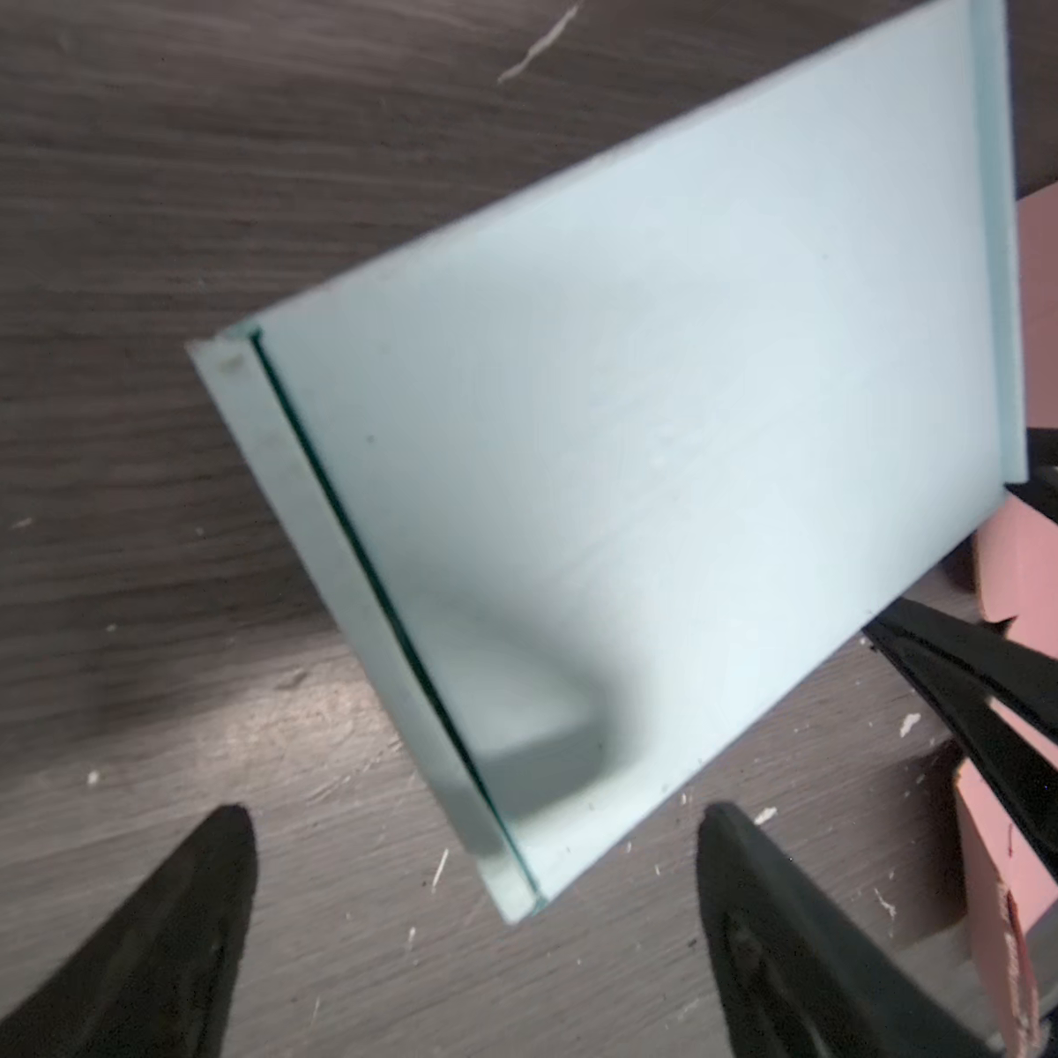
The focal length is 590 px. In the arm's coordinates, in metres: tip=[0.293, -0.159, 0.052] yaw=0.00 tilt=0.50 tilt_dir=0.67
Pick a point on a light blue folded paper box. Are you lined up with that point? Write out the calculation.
Light blue folded paper box: at (653, 439)
Where the gripper would land: (388, 717)
Offset right in the image ≈ 0.032 m
Offset up in the image ≈ 0.060 m
Image right, in the arm's axes = (cos(yaw), sin(yaw)) = (cos(0.00), sin(0.00)) = (1.000, 0.000)
Image up, in the arm's axes = (-sin(yaw), cos(yaw)) = (0.000, 1.000)
Move = offset right × image right + offset up × image up = 0.032 × (1.000, 0.000) + 0.060 × (0.000, 1.000) = (0.032, 0.060) m
Target = tip + move = (0.293, -0.159) + (0.032, 0.060) = (0.325, -0.099) m
Distance to move = √(0.032² + 0.060²) = 0.068 m
Lined up (within 0.02 m)? 0.068 ≥ 0.02, so no
